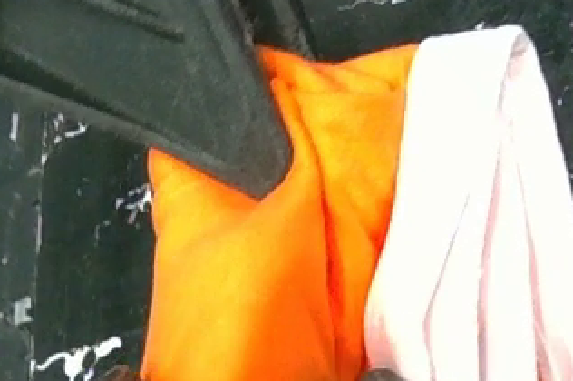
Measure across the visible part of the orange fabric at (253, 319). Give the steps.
Physical size: about 3.8 cm
Edges: (152, 312), (362, 328)
Size in the image = sqrt((362 - 152)^2 + (328 - 312)^2) = 211 px
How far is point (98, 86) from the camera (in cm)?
15.4
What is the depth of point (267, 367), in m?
0.13
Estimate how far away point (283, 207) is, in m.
0.14
